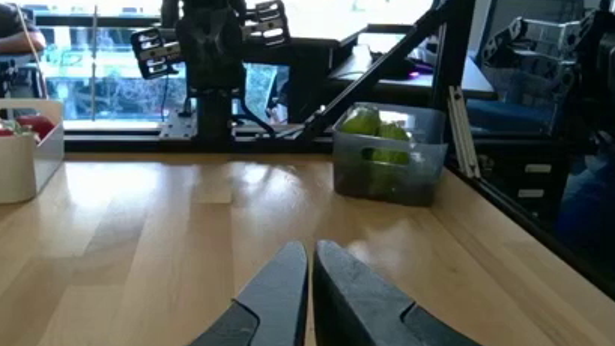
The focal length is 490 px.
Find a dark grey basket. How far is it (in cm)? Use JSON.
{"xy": [388, 182], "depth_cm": 60.2}
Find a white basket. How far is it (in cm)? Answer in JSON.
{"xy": [3, 179], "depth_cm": 55.6}
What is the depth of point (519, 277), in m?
0.46
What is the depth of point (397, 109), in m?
0.73
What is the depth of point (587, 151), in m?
0.83
